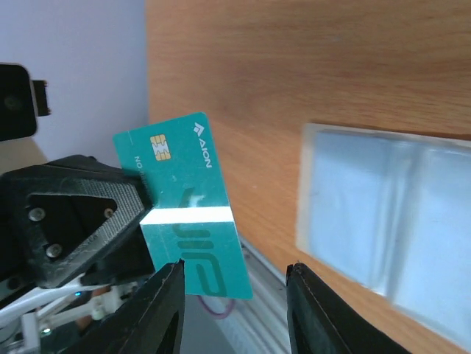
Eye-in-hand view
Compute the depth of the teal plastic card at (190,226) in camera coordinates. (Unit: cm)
13 centimeters
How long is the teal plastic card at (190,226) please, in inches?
3 inches
